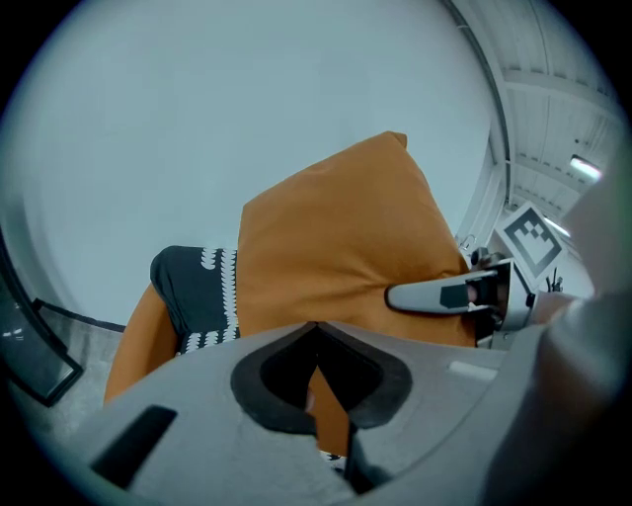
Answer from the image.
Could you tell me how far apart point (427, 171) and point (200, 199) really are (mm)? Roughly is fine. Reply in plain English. 1059 mm
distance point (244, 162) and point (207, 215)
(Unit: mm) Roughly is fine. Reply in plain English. I get 207 mm.
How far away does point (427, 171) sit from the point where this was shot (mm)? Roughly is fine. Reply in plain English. Close to 668 mm.
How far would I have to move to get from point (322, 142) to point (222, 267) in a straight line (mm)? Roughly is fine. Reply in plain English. My estimate is 533 mm.
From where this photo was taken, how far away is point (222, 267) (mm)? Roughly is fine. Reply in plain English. The camera is 444 mm from point (222, 267).
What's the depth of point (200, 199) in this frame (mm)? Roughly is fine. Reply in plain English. Roughly 383 mm.
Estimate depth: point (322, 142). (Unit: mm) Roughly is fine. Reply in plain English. About 437 mm.
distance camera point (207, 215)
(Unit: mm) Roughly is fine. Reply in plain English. That's 416 mm.
